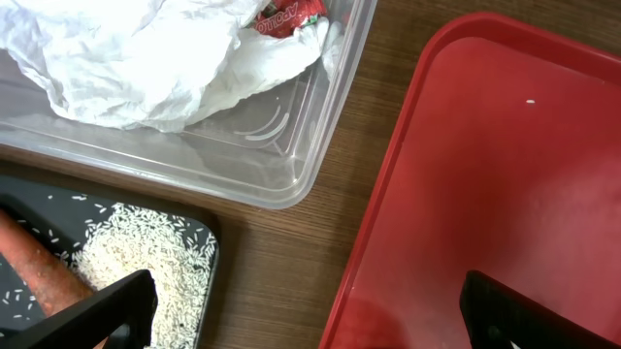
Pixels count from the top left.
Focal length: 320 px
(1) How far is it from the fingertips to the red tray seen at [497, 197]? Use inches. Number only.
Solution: 9.4
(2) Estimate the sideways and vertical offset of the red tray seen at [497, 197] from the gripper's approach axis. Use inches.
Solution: 6.4 to the right, 2.5 down
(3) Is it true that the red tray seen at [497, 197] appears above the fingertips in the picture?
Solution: yes
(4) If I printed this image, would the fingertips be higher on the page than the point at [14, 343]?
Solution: yes
